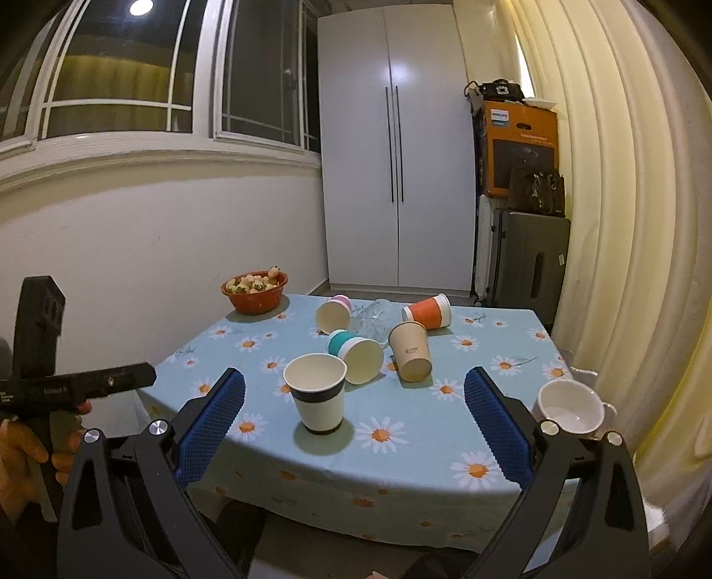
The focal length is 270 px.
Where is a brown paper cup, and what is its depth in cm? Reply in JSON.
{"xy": [409, 336], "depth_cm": 43.6}
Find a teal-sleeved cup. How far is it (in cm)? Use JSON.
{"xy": [362, 354], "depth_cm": 40.9}
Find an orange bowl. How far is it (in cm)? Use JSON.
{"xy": [250, 304], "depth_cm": 64.7}
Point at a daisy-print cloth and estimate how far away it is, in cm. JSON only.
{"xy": [409, 471], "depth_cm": 26.2}
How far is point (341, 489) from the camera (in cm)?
27.5
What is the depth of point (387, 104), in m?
1.426
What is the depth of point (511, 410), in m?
0.074
